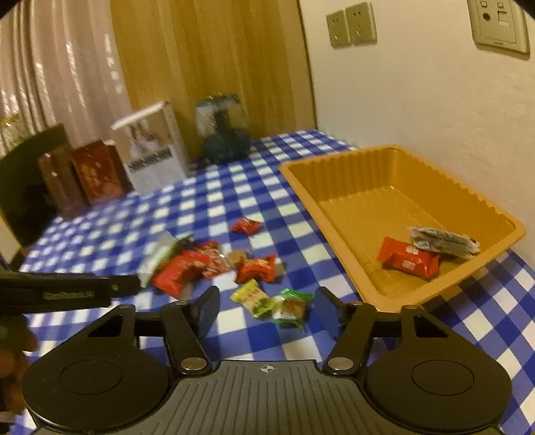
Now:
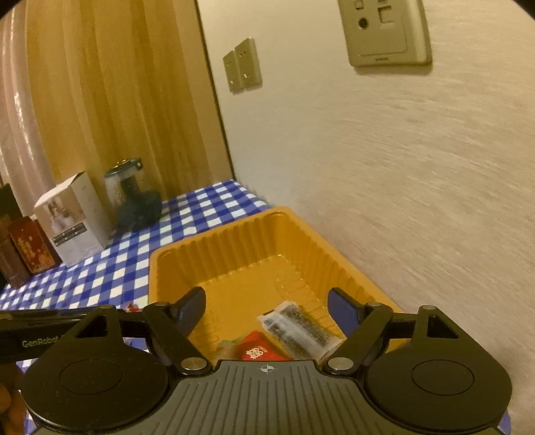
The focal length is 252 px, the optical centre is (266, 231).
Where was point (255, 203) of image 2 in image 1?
[349, 149]
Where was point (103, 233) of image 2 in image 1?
[185, 163]
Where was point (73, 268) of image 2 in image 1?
[147, 196]
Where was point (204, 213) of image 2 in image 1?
[298, 152]
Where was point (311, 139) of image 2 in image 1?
[428, 91]
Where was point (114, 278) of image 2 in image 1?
[207, 203]
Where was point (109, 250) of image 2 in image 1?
[194, 179]
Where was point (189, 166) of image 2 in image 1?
[277, 111]
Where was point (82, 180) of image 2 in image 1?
[169, 108]
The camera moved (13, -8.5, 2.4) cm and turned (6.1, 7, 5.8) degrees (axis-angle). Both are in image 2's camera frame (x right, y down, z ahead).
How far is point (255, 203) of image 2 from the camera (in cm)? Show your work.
In image 1: (349, 149)
Lens distortion: too large to triangulate
Depth by eye ~ 54.9 cm
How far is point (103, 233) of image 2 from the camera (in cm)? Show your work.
In image 1: (185, 163)
Lens distortion: too large to triangulate
Depth by eye ~ 53.9 cm
